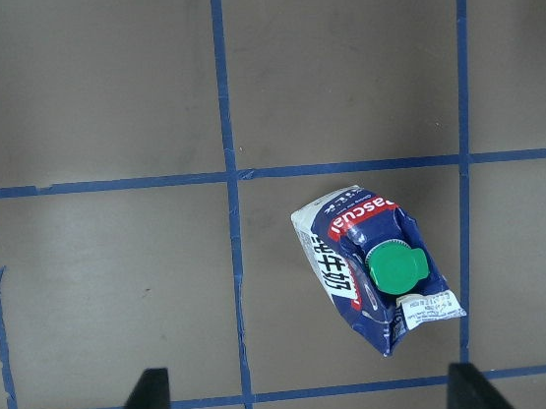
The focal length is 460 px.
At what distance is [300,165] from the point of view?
18.08 inches

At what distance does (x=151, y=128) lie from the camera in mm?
445

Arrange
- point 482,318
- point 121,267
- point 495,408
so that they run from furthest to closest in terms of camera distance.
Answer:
point 482,318 → point 121,267 → point 495,408

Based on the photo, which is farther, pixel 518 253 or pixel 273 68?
pixel 518 253

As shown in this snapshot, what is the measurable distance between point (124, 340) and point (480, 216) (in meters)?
0.392

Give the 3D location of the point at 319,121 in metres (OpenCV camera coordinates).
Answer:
(0.046, -0.082, 0.454)

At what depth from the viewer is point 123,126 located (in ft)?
1.454

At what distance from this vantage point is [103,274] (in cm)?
46.2

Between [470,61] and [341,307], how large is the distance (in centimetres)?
28.2

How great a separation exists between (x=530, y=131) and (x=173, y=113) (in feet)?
1.185

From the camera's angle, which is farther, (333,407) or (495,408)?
(333,407)

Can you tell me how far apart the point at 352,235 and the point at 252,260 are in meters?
0.192

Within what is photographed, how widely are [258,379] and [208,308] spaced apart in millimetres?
96

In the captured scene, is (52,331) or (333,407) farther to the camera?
(333,407)

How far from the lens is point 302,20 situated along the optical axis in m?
0.440

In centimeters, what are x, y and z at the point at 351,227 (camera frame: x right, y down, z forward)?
(5.1, 1.5, 29.7)

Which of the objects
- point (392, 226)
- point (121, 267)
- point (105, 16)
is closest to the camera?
point (392, 226)

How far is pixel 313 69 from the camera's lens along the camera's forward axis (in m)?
0.447

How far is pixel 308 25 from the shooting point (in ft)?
1.448

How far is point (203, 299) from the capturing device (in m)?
0.472

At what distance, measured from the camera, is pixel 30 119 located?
437 mm

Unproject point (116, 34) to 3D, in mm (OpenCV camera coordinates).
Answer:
(-147, -160, 432)

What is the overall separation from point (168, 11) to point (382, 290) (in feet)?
1.063
